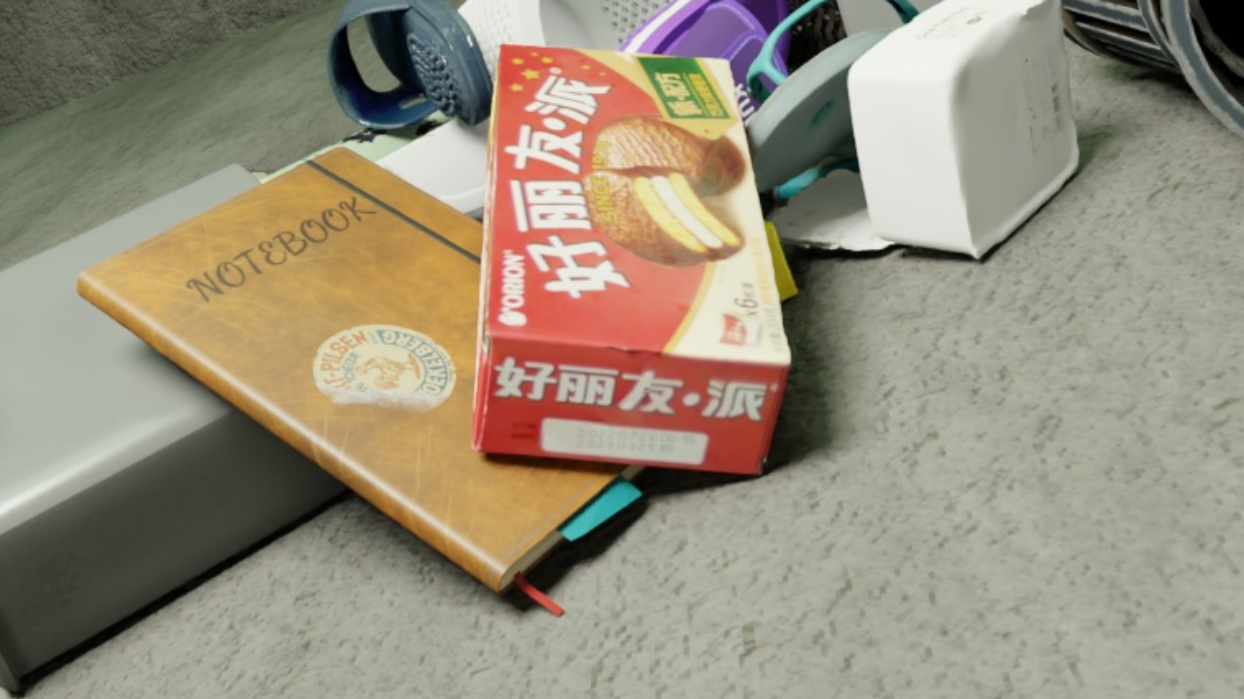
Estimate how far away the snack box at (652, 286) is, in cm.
64.5
